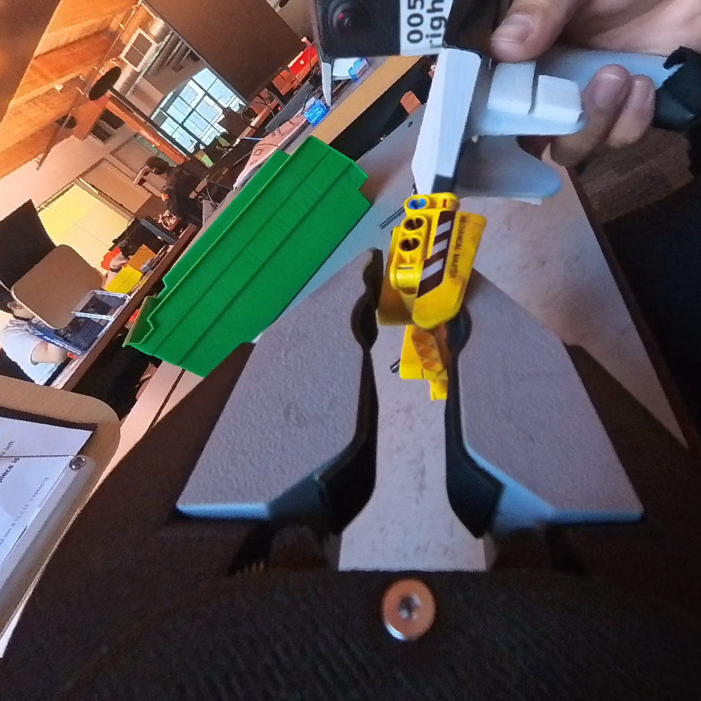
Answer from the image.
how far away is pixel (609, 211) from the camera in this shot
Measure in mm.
Roughly 1108 millimetres

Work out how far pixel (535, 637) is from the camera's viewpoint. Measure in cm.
Roughly 4.9 centimetres

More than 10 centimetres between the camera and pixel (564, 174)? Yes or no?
Yes

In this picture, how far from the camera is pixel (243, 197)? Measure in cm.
Roughly 63.3 centimetres

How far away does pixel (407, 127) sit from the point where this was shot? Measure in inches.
Roughly 23.1 inches

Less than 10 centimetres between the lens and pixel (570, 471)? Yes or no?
Yes

